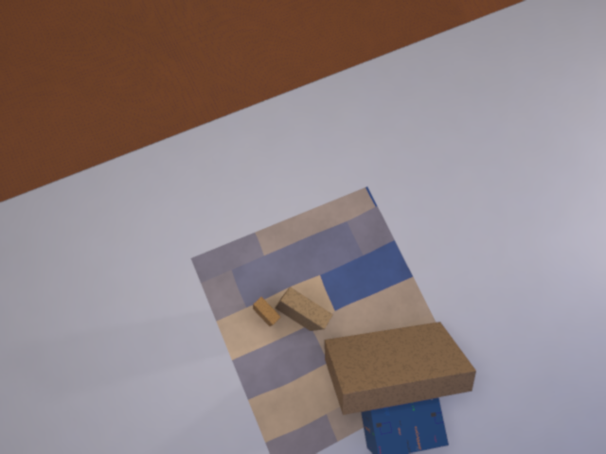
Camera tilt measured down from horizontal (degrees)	74°
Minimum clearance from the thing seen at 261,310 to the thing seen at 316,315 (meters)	0.01 m
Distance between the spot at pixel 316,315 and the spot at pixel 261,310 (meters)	0.07 m
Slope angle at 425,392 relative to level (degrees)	41°
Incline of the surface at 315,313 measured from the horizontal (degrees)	0°
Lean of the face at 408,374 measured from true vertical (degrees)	41°
